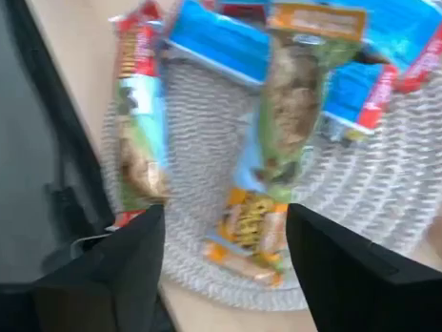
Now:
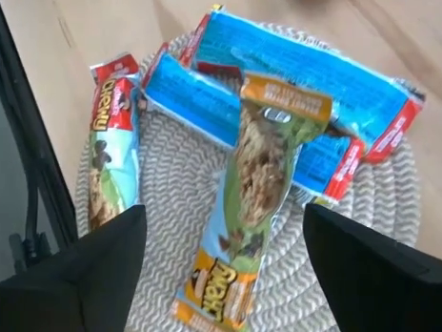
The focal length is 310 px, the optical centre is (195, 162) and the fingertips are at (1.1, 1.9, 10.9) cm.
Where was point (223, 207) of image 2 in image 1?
[254, 139]
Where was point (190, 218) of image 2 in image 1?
[218, 162]
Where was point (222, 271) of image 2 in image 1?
[255, 203]
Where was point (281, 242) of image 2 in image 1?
[311, 178]
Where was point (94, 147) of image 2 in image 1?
[120, 94]
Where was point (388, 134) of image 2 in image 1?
[422, 58]
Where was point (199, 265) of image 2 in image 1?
[230, 202]
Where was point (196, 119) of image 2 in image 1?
[223, 58]
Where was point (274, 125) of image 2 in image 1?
[306, 48]
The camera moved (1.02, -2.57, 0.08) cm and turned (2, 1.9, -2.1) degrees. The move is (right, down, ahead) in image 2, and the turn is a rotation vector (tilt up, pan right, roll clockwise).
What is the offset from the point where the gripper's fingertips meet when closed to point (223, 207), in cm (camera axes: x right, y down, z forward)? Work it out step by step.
Same point in image 1: (254, 139)
Lens distortion: small
With the camera's turn undone = (254, 139) rotated by (-2, -1.9, 2.1) degrees = (244, 152)
Disparity in y = 152 - 207 = -55 px
Pixels from centre = 152 - 162 = -10 px
Depth = (focal length × move down - pixels from centre × move ahead) / disparity = (310 × (-2.57) - (-10) × 0.08) / (-55) = (-796.7 - (-0.8)) / (-55) = -795.9 / (-55) = 14.5 cm
Right of the camera = (x - centre x) × depth / focal length = (223 - 195) × 14.5 / 310 = 1.3 cm
Down from the camera = (y - centre y) × depth / focal length = (207 - 162) × 14.5 / 310 = 2.1 cm
From the fingertips = (right, down, depth) - fingertips = (1.3, 2.1, 14.5) - (1.1, 1.9, 10.9) = (0.2, 0.2, 3.6) cm
If I closed now, would that point be between the fingertips? no
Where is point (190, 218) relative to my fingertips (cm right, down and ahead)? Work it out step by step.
Same point in image 1: (218, 162)
Lens distortion: small
With the camera's turn undone = (218, 162) rotated by (-2, -1.9, 2.1) degrees = (207, 173)
Disparity in y = 173 - 218 = -45 px
Pixels from centre = 173 - 162 = 11 px
Depth = (focal length × move down - pixels from centre × move ahead) / disparity = (310 × (-2.57) - 11 × 0.08) / (-45) = (-796.7 - 0.88) / (-45) = -797.58 / (-45) = 17.7 cm
Right of the camera = (x - centre x) × depth / focal length = (190 - 195) × 17.7 / 310 = -0.3 cm
Down from the camera = (y - centre y) × depth / focal length = (218 - 162) × 17.7 / 310 = 3.2 cm
From the fingertips = (right, down, depth) - fingertips = (-0.3, 3.2, 17.7) - (1.1, 1.9, 10.9) = (-1.4, 1.3, 6.8) cm
If I closed now, would that point be between the fingertips? no
